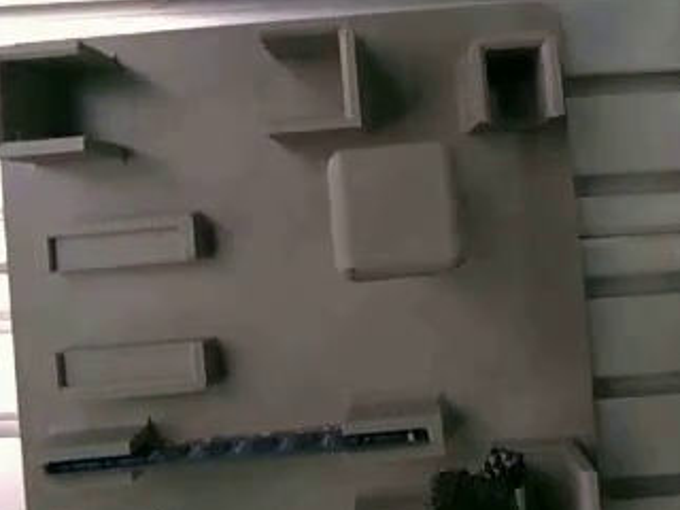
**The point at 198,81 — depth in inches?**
12.5in

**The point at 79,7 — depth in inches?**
13.0in

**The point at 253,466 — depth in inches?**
12.9in

